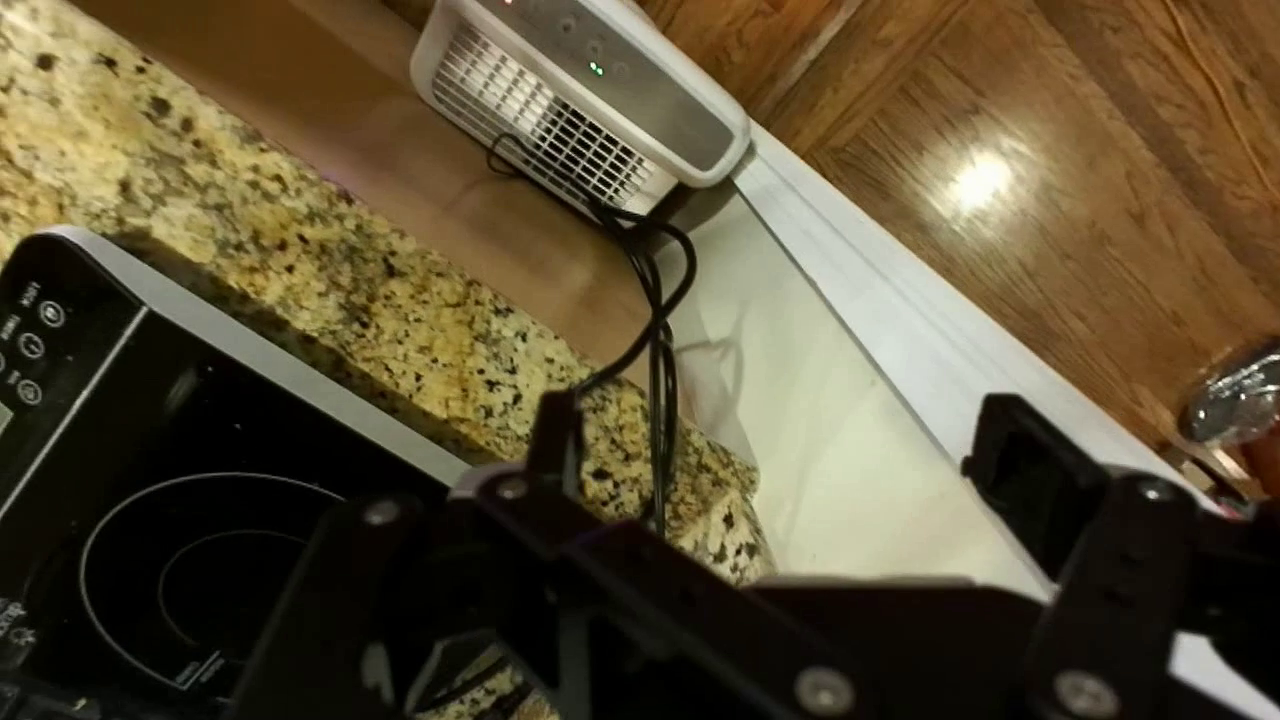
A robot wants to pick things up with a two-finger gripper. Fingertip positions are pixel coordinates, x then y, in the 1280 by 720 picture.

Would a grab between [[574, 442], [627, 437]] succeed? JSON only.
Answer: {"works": false, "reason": "misses"}

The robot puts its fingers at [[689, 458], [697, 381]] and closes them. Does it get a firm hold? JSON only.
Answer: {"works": false, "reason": "misses"}

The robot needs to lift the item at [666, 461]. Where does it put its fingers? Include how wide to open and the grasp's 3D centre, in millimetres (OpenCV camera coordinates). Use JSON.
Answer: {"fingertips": [[642, 440], [675, 505]], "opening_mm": 61, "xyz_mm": [10, 77, 504]}

